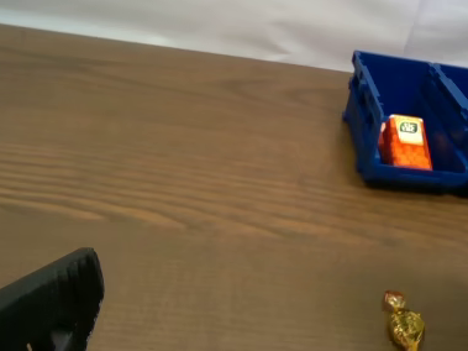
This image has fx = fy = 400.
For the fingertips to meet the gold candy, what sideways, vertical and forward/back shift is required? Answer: 7.0 cm right, 15.6 cm down and 11.3 cm forward from the fingertips.
